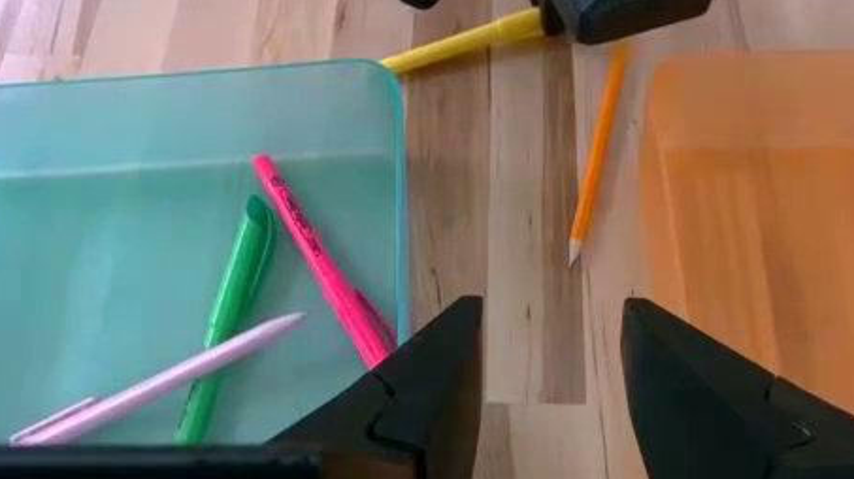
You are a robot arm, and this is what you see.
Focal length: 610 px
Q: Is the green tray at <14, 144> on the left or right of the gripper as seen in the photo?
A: Left
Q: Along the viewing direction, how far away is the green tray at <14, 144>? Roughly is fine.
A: ~29cm
